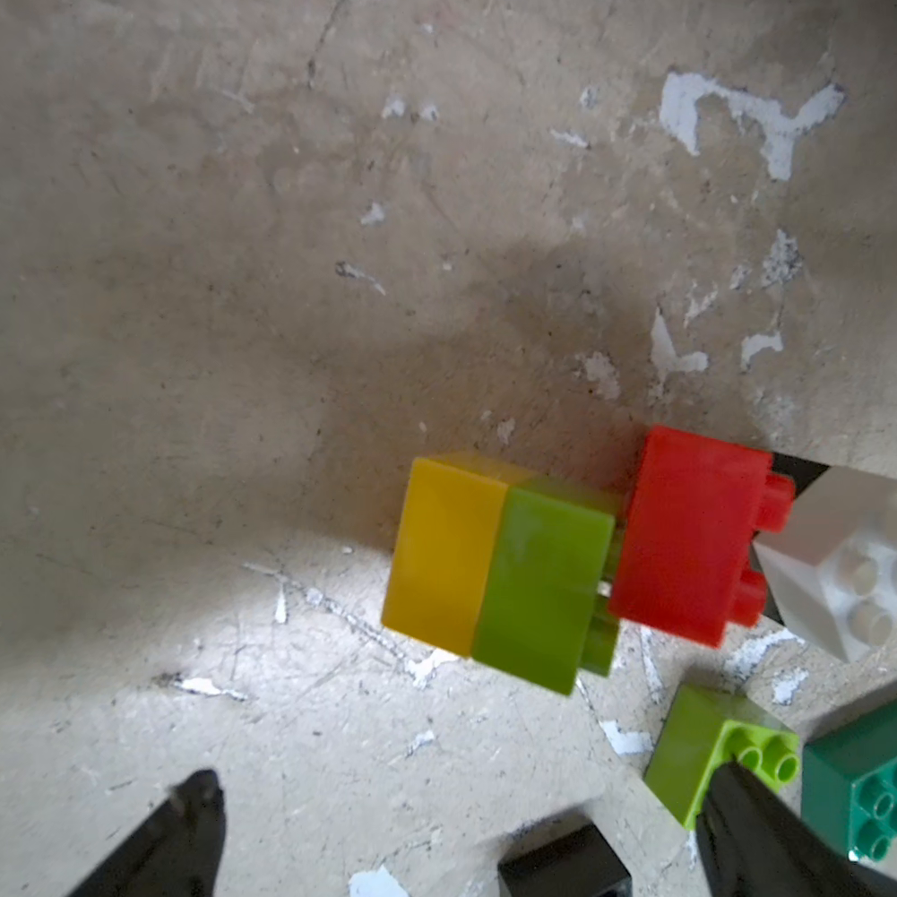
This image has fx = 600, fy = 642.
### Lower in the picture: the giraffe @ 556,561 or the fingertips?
the fingertips

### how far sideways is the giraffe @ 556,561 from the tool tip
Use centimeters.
right 1.4 cm

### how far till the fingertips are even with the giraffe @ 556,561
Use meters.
0.027 m

